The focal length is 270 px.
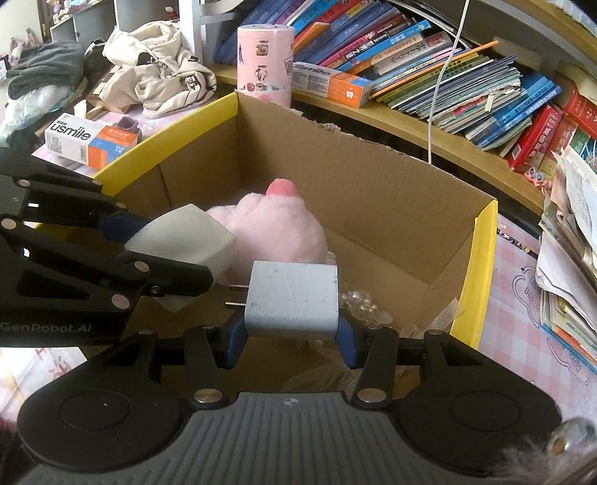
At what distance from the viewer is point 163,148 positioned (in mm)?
187

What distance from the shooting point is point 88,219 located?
0.126 meters

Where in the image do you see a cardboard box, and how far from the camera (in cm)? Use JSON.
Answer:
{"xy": [373, 209], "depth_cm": 22.2}

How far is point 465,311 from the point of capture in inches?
4.56

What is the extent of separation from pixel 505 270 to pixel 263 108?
32.4 cm

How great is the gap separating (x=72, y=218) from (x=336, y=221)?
0.702 feet

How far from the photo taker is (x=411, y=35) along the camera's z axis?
0.972ft

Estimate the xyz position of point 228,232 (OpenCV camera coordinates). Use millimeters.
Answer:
(-35, -10, 161)

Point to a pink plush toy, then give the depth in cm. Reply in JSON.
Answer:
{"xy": [276, 228], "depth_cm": 18.0}

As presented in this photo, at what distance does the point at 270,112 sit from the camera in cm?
21.5

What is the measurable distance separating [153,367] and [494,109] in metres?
0.497

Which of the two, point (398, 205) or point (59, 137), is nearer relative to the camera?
point (398, 205)

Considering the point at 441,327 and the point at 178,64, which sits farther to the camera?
the point at 178,64

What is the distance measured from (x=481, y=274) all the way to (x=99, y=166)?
425mm

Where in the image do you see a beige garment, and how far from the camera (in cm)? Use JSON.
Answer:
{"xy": [157, 67], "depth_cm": 40.4}

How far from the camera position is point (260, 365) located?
0.195 metres

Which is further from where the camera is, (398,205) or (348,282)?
(348,282)

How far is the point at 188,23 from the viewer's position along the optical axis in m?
0.371

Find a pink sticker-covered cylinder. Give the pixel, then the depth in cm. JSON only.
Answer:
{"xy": [265, 60], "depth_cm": 31.1}

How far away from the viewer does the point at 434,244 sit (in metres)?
0.205

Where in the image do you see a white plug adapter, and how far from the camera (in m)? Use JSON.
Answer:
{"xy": [293, 300], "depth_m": 0.138}

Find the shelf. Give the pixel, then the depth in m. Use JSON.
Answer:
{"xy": [386, 122], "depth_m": 0.373}

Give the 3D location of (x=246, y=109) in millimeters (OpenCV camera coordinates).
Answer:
(-37, -125, 227)
